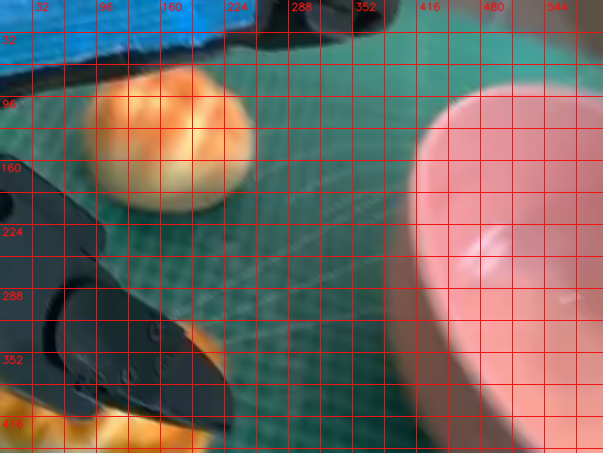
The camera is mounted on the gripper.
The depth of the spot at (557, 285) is 0.350 metres.
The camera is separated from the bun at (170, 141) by 0.281 metres.
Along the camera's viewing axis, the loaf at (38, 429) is 0.214 metres out.
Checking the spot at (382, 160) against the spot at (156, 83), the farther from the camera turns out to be the spot at (382, 160).
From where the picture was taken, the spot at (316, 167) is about 0.367 metres away.
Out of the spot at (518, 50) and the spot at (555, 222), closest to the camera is the spot at (555, 222).
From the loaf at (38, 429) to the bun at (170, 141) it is 0.123 metres.
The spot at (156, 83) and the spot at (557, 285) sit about 0.222 metres from each other.
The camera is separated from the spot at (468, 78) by 0.460 metres.
